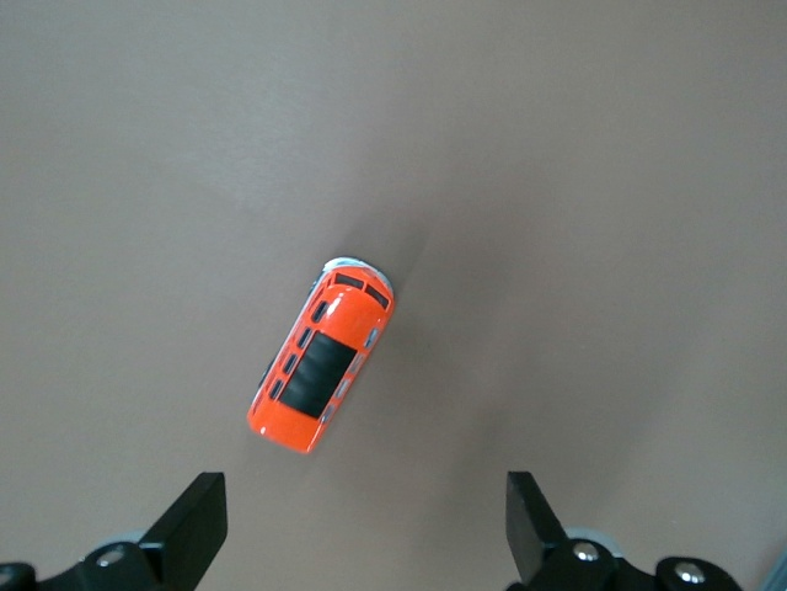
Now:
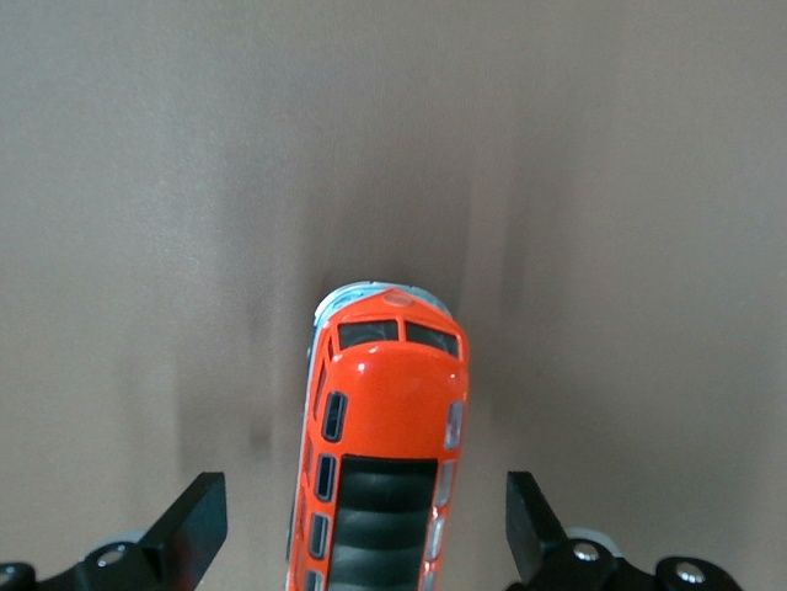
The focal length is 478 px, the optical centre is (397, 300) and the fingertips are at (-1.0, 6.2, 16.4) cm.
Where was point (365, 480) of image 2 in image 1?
[322, 345]
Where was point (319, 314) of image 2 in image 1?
[327, 266]
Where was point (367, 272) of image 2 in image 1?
[358, 255]
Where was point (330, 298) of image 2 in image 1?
[335, 260]
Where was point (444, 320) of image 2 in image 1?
[386, 292]
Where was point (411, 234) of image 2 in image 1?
[389, 245]
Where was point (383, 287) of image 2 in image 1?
[364, 265]
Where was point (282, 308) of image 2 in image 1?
[307, 255]
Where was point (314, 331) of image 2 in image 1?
[322, 272]
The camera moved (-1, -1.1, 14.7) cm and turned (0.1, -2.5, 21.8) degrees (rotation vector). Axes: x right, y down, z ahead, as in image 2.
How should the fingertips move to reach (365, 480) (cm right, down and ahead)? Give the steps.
Same point in image 1: (322, 345)
Lens distortion: small
Without the rotation = (322, 345) rotated by (-0.1, 2.5, -21.8) degrees = (365, 366)
Disparity in y = 366 − 480 = -114 px
Pixels from centre = 366 − 300 = 66 px
Depth = (focal length × move down − pixels from centre × move ahead) ÷ disparity = (478 × (-1.1) − 66 × 14.7) ÷ (-114) = (-525.8 − 970.2) ÷ (-114) = -1496 ÷ (-114) = 13.1 cm
Right of the camera = (x − centre x) × depth ÷ focal length = (365 − 397) × 13.1 ÷ 478 = -0.9 cm
Down from the camera = (y − centre y) × depth ÷ focal length = (480 − 300) × 13.1 ÷ 478 = 4.9 cm
Offset = (right, down, depth) − fingertips = (-0.9, 4.9, 13.1) − (-1.0, 6.2, 16.4) = (0.1, -1.3, -3.3) cm
Between the fingers? maybe
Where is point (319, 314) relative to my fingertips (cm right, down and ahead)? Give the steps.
Same point in image 1: (327, 266)
Lens distortion: small
Without the rotation = (327, 266) rotated by (-0.1, 2.5, -21.8) degrees = (340, 291)
Disparity in y = 291 − 314 = -23 px
Pixels from centre = 291 − 300 = -9 px
Depth = (focal length × move down − pixels from centre × move ahead) ÷ disparity = (478 × (-1.1) − (-9) × 14.7) ÷ (-23) = (-525.8 − (-132.3)) ÷ (-23) = -393.5 ÷ (-23) = 17.1 cm
Right of the camera = (x − centre x) × depth ÷ focal length = (319 − 397) × 17.1 ÷ 478 = -2.8 cm
Down from the camera = (y − centre y) × depth ÷ focal length = (314 − 300) × 17.1 ÷ 478 = 0.5 cm
Offset = (right, down, depth) − fingertips = (-2.8, 0.5, 17.1) − (-1.0, 6.2, 16.4) = (-1.8, -5.7, 0.7) cm
Between the fingers? no
